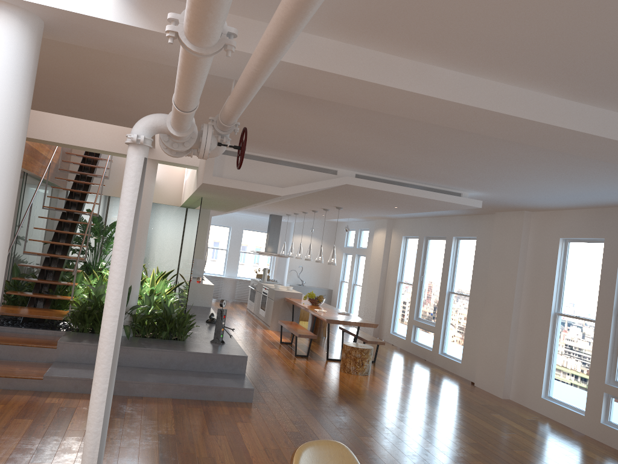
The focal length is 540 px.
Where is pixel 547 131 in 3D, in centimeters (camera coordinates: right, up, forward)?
(149, 63, 334)

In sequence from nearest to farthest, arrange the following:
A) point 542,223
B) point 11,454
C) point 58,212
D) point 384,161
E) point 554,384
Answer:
point 11,454 < point 384,161 < point 554,384 < point 542,223 < point 58,212

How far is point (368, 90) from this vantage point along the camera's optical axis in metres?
3.02

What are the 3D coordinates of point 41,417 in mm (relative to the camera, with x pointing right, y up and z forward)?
(-2254, -1563, 4508)

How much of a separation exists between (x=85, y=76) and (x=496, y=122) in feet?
9.29

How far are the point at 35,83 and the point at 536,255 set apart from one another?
6479mm

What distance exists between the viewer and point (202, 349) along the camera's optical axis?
21.0 feet

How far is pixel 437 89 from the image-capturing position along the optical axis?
2983 mm

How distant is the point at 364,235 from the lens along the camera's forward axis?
14058 millimetres

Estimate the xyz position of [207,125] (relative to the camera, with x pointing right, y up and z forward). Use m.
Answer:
(-0.60, 0.63, 3.18)

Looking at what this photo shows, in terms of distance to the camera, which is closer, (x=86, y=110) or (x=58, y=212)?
(x=86, y=110)

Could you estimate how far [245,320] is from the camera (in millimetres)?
12028

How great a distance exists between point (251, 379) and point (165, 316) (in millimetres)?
1341

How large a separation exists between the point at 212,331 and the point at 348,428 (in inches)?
119

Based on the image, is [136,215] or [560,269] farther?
[560,269]

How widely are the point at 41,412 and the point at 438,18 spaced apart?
4.44 m

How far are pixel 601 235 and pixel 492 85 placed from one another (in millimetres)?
4312

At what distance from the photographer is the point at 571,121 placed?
127 inches

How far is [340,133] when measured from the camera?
4507 mm

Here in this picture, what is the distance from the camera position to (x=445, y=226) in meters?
10.0

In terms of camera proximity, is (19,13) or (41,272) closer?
(19,13)

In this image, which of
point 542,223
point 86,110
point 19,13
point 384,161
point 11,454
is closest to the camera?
point 19,13

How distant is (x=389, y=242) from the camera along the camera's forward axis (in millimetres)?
12273
